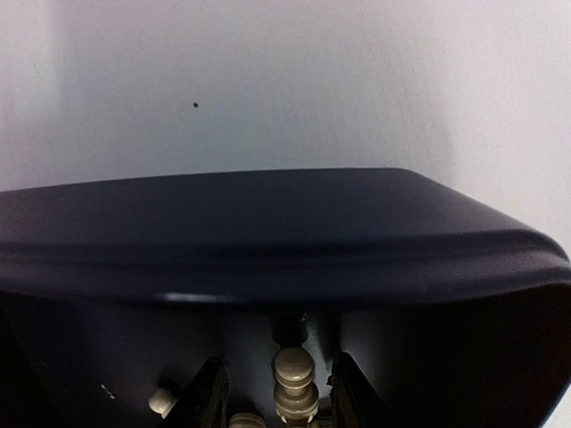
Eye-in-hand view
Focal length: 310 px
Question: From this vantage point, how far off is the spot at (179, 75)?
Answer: Around 76 mm.

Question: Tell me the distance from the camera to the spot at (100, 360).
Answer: The spot at (100, 360) sits about 103 mm away.

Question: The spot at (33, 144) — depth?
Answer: It's 80 mm away.

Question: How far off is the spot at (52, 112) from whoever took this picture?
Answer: The depth is 77 mm.

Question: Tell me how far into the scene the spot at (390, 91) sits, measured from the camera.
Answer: Depth: 76 mm.

